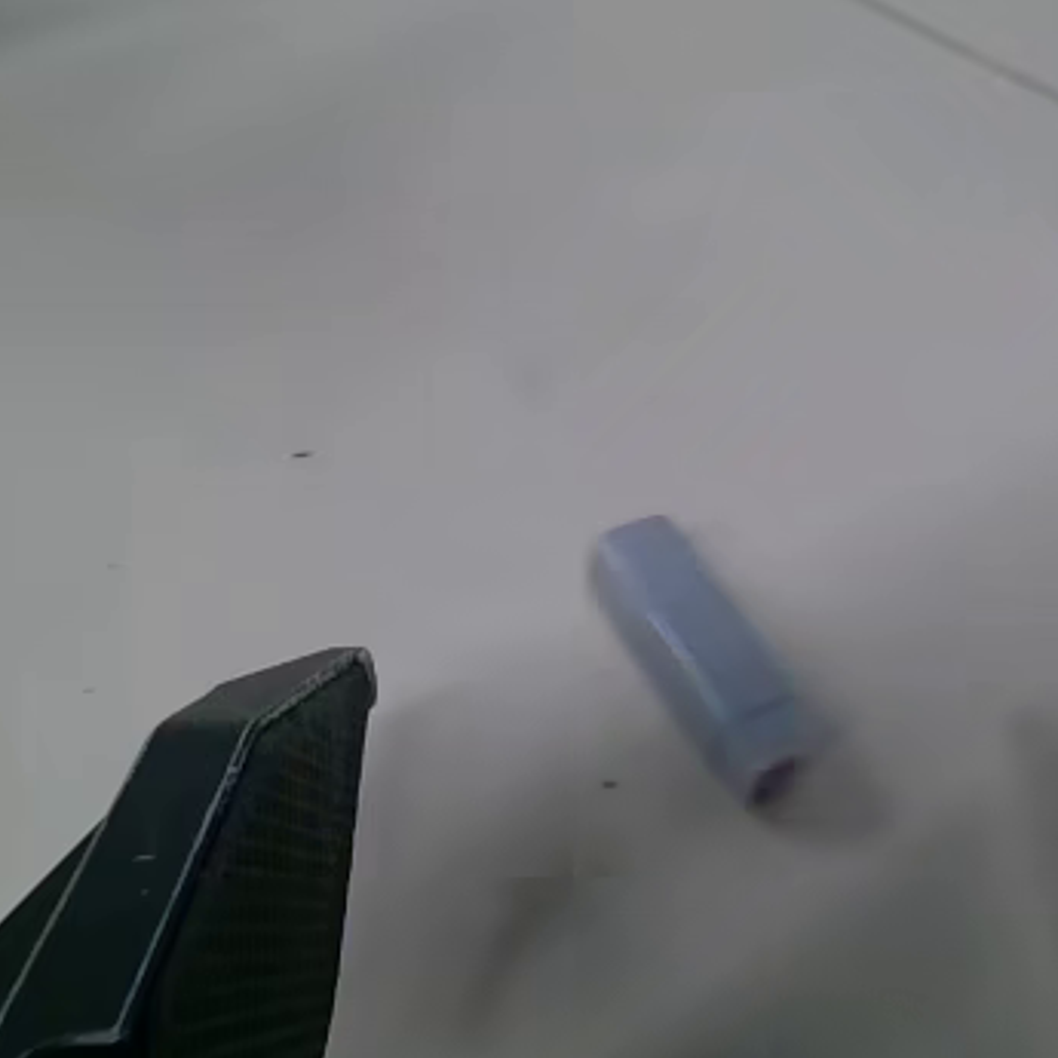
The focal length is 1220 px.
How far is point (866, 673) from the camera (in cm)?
12.9
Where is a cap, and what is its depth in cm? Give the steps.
Position in the image: (703, 667)
Endpoints: (655, 693), (750, 620)
Apparent span = √((750 - 655)² + (693 - 620)²) = 120 px
True span ≈ 1.2 cm
Distance from the camera = focal length × true span / apparent span = 1220 × 1.2 / 120 = 12.2 cm
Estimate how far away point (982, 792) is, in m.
0.12
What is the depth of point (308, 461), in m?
0.15
